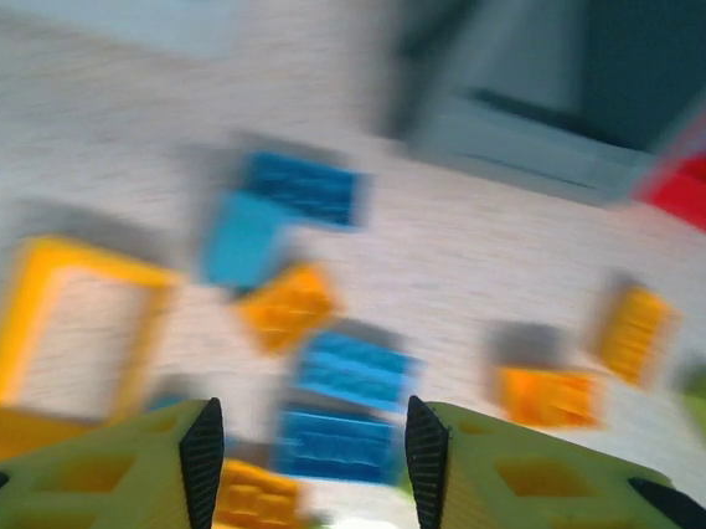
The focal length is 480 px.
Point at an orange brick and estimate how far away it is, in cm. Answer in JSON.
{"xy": [288, 307], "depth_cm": 24.6}
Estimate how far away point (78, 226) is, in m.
0.238
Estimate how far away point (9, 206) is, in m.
0.229
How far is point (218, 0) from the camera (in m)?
0.268
